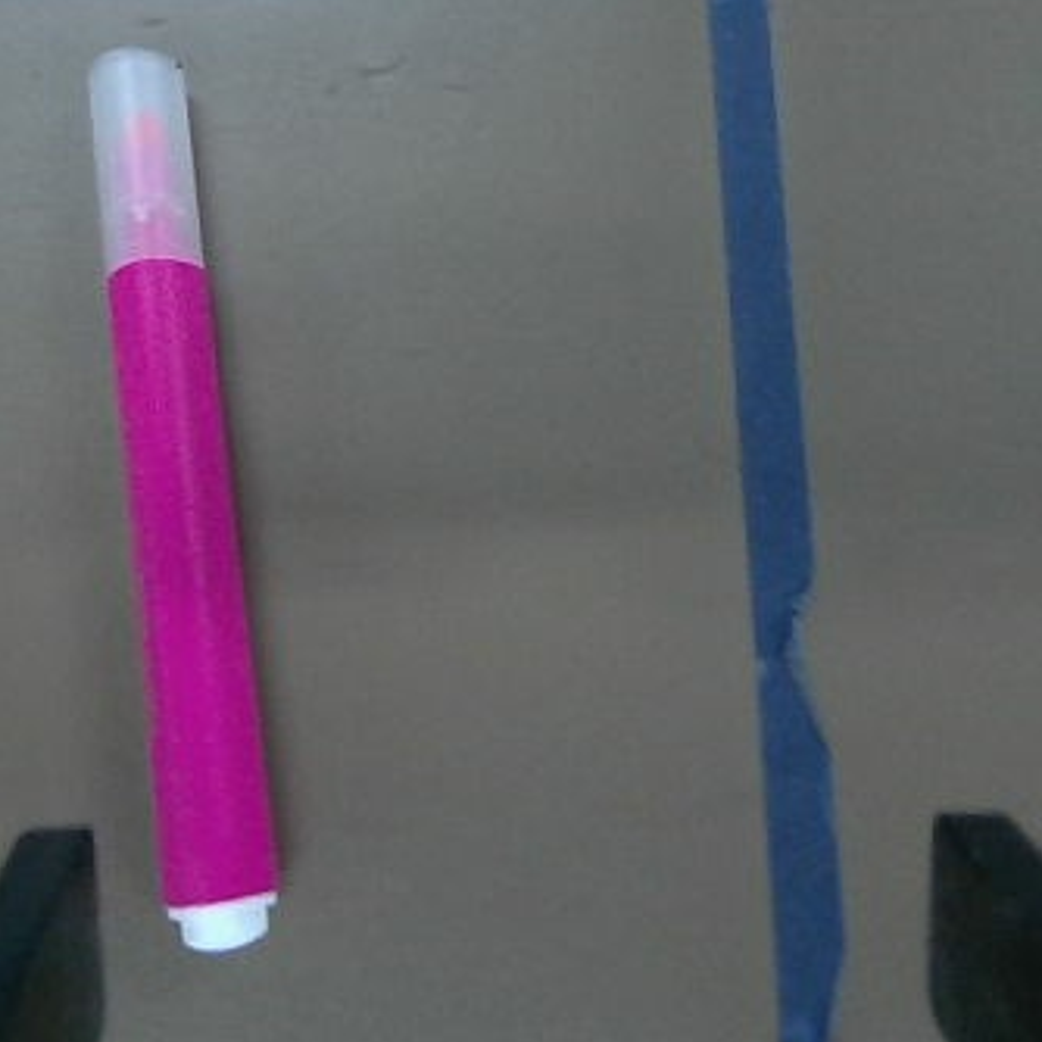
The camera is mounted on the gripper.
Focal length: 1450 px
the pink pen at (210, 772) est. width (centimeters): 1.5
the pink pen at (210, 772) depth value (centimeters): 20.2
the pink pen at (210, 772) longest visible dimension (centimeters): 13.5
